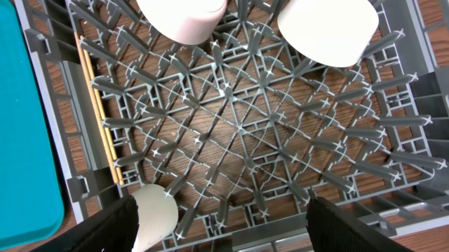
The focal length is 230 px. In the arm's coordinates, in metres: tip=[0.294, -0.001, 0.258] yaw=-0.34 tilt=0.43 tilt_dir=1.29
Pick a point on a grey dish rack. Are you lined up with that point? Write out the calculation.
Grey dish rack: at (409, 197)
Spot straight below the gripper: (227, 147)
Error right in the picture ≈ 0.254 m
Error up in the picture ≈ -0.063 m
Picture right, in the arm's axes = (cos(yaw), sin(yaw)) = (cos(-0.34), sin(-0.34)) = (0.943, -0.333)
Picture up, in the arm's axes = (-sin(yaw), cos(yaw)) = (0.333, 0.943)
Move = error right · picture right + error up · picture up = 0.254 · (0.943, -0.333) + (-0.063) · (0.333, 0.943) = (0.219, -0.144) m
New position = tip + move = (0.294, -0.001) + (0.219, -0.144) = (0.513, -0.145) m
Length of the move = √(0.219² + (-0.144)²) = 0.262 m
Lined up (within 0.02 m)? 0.262 ≥ 0.02, so no
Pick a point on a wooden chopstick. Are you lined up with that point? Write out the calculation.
Wooden chopstick: at (108, 148)
Spot straight below the gripper: (227, 147)
Error right in the picture ≈ -0.180 m
Error up in the picture ≈ -0.002 m
Picture right, in the arm's axes = (cos(yaw), sin(yaw)) = (cos(-0.34), sin(-0.34)) = (0.943, -0.333)
Picture up, in the arm's axes = (-sin(yaw), cos(yaw)) = (0.333, 0.943)
Move = error right · picture right + error up · picture up = -0.180 · (0.943, -0.333) + (-0.002) · (0.333, 0.943) = (-0.170, 0.058) m
New position = tip + move = (0.294, -0.001) + (-0.170, 0.058) = (0.124, 0.057) m
Length of the move = √((-0.170)² + 0.058²) = 0.180 m
Lined up (within 0.02 m)? 0.180 ≥ 0.02, so no
